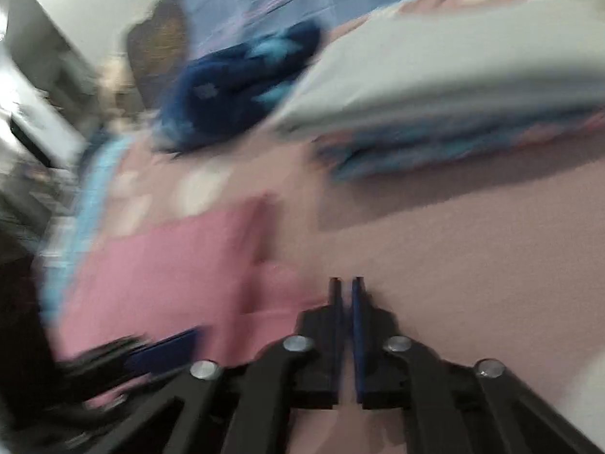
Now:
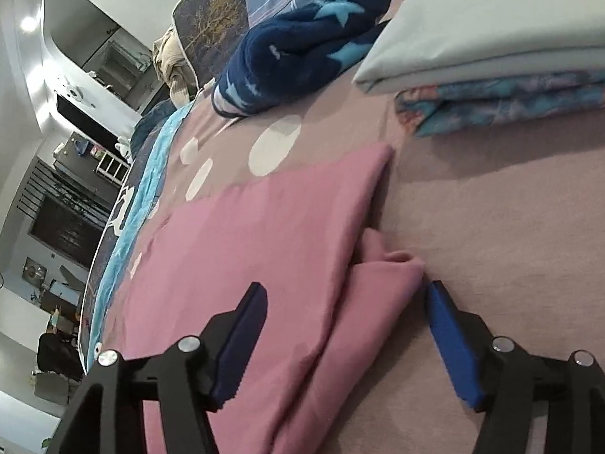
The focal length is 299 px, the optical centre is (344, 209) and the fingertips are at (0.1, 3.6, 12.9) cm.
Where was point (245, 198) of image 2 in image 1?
[176, 237]
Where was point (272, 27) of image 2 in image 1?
[208, 65]
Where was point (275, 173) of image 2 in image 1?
[201, 214]
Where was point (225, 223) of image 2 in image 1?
[155, 261]
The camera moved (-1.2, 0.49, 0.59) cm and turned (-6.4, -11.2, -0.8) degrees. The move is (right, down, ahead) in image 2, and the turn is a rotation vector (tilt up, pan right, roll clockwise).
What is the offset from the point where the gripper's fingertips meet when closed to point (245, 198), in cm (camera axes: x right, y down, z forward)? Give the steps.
Same point in image 1: (176, 237)
Lens distortion: too large to triangulate
Depth: about 25.6 cm
Right of the camera: about -8.9 cm
Down from the camera: about -0.9 cm
From the fingertips = (right, down, depth) - fingertips = (-8.9, -0.9, 25.6) - (0.1, 3.6, 12.9) = (-9.0, -4.5, 12.7) cm
Between the fingers? no
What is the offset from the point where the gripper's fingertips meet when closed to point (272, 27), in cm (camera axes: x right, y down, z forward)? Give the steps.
Same point in image 1: (208, 65)
Lens distortion: too large to triangulate
Depth: about 24.8 cm
Right of the camera: about -7.2 cm
Down from the camera: about -17.8 cm
From the fingertips = (right, down, depth) - fingertips = (-7.2, -17.8, 24.8) - (0.1, 3.6, 12.9) = (-7.3, -21.4, 11.9) cm
Between the fingers? no
